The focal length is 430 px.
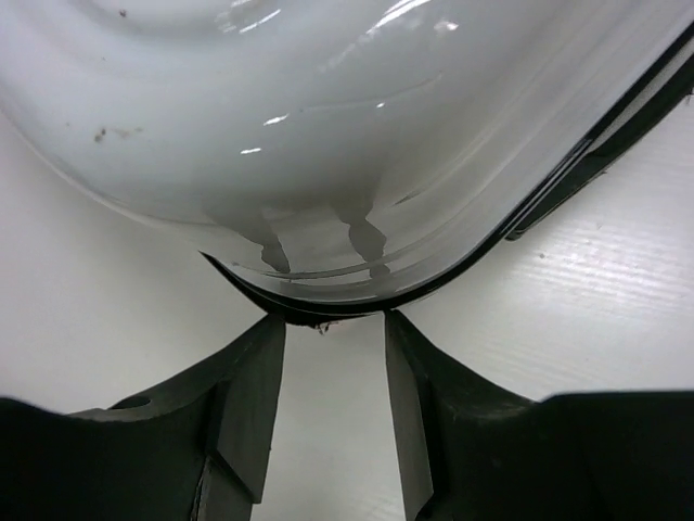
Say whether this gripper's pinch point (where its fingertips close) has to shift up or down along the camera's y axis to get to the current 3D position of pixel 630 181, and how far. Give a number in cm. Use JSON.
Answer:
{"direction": "up", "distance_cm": 7.0}

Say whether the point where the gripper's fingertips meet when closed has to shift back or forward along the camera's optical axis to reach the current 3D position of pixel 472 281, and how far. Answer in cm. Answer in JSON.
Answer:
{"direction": "forward", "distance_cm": 12.2}

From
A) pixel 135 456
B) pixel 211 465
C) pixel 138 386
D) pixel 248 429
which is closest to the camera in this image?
pixel 135 456

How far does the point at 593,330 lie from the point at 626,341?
0.059 ft

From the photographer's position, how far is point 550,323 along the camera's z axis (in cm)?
25.6

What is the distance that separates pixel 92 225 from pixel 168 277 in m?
0.087

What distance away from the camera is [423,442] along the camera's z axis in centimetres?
6.7

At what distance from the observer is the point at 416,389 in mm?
82

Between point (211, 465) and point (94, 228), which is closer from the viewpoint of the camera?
point (211, 465)

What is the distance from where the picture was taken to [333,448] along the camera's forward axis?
0.266m

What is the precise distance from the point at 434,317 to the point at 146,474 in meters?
0.231

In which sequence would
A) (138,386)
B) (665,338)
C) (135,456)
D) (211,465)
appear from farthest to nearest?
(138,386), (665,338), (211,465), (135,456)

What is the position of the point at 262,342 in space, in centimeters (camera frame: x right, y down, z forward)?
(-2.3, 2.1, 11.2)

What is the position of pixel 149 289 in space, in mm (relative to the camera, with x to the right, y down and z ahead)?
(-149, 19, 319)

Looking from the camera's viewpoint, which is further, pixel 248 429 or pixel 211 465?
pixel 248 429

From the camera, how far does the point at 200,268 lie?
1.029 feet

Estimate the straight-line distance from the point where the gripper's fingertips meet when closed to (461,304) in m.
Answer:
0.142

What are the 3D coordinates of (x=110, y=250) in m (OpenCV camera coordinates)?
(-0.188, -0.011, 0.334)

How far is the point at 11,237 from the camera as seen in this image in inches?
14.09

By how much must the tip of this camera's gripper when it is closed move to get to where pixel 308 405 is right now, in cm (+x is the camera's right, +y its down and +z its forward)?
(-2.1, 7.2, 12.6)

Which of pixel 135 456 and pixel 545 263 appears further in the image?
pixel 545 263

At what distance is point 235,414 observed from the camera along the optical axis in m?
0.082

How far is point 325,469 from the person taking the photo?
0.264 metres

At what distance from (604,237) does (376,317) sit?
14.9 centimetres

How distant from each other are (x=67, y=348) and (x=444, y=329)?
0.279m

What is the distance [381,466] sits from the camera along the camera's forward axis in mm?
258

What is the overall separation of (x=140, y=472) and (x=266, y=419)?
6.2 centimetres
